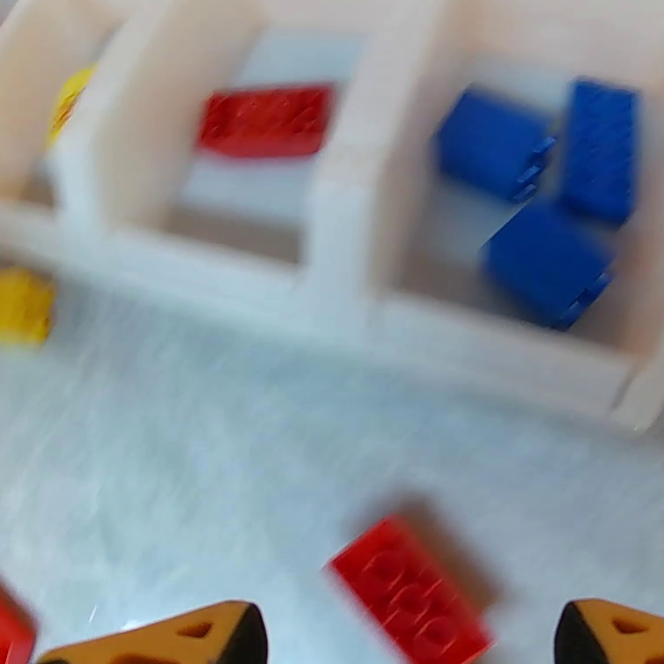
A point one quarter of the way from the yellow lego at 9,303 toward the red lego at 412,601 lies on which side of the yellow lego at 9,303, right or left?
Right.
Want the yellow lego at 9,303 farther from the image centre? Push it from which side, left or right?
Right.
